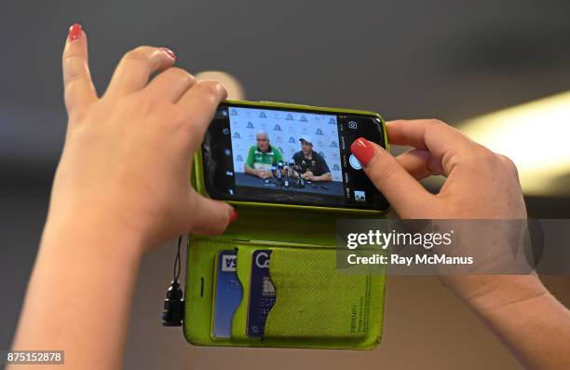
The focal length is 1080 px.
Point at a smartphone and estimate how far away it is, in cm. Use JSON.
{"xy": [290, 155], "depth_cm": 68.8}
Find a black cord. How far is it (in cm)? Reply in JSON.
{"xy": [174, 295], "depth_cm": 67.5}
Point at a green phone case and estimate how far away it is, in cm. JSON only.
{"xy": [291, 274], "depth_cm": 68.6}
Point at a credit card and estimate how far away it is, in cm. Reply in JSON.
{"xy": [260, 294], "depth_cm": 68.2}
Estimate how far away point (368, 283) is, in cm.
70.2
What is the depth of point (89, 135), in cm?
51.9
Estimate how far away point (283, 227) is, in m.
0.687
